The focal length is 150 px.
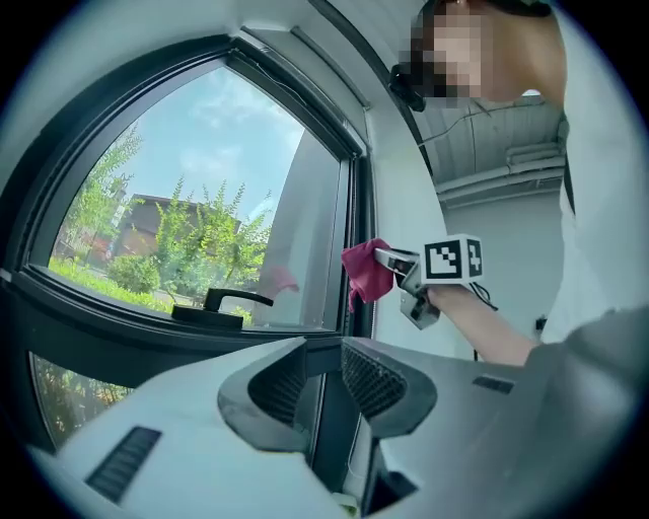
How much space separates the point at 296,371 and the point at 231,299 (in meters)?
0.23

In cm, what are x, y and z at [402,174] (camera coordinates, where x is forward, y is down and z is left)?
(50.9, -33.9, -30.6)

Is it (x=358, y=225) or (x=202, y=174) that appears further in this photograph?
(x=358, y=225)

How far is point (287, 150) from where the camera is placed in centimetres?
45.0

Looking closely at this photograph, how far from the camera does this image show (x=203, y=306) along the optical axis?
0.681 ft

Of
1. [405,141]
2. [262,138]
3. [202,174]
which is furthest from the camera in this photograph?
[405,141]

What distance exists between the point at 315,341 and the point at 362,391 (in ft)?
0.83

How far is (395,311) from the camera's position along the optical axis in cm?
40.1

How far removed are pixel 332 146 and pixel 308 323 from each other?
0.72 meters

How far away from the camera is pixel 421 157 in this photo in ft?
1.52

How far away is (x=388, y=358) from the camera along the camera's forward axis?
0.234 feet

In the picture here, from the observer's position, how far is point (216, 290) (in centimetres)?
22.2

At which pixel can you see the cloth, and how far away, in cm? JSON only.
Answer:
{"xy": [364, 274], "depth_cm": 30.8}

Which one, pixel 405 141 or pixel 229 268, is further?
pixel 405 141

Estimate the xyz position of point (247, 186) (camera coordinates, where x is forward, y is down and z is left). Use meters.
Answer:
(0.347, -0.196, 0.192)

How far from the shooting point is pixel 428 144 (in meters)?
1.09

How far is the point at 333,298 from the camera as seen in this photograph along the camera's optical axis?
1.496ft

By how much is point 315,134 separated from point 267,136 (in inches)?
10.15
